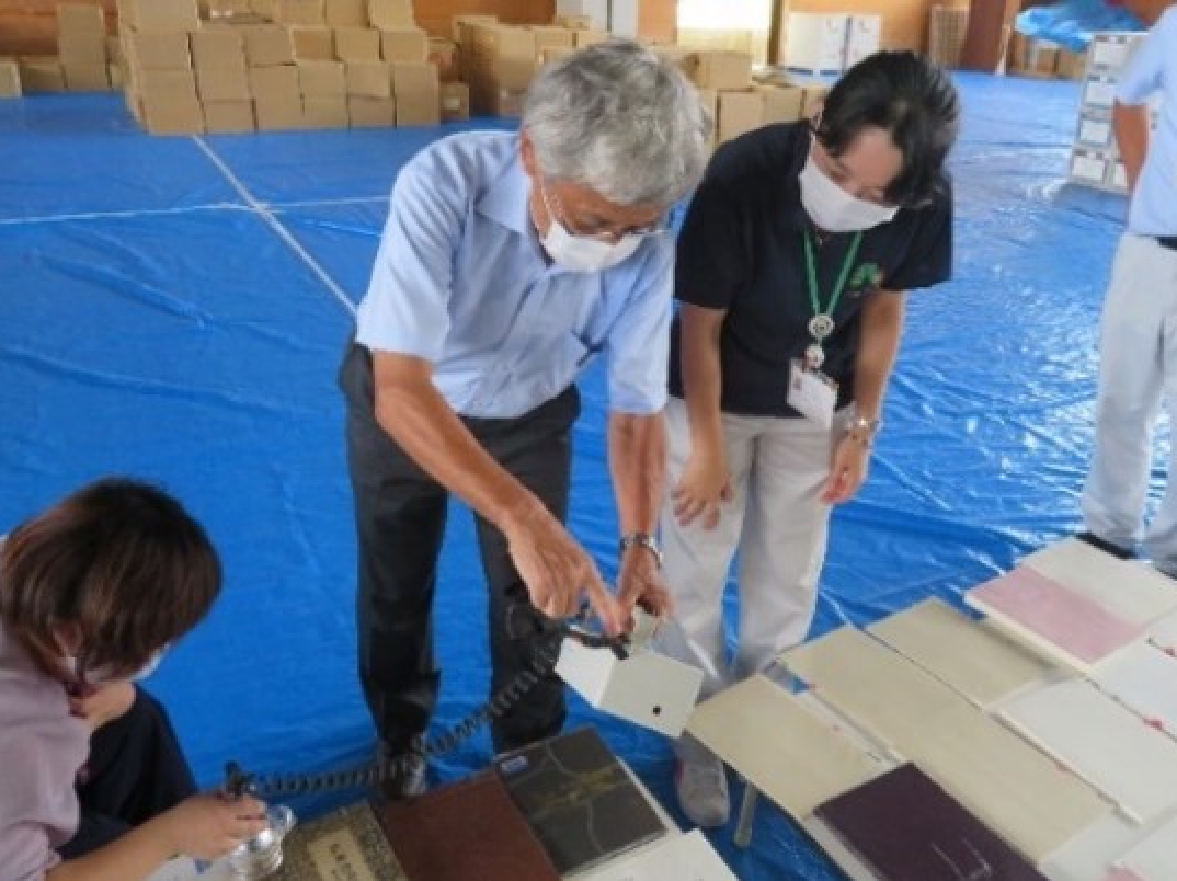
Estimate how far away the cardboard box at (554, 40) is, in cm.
760.7
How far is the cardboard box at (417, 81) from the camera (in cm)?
704.3
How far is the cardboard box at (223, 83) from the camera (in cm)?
636.7
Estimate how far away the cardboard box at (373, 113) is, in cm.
697.9
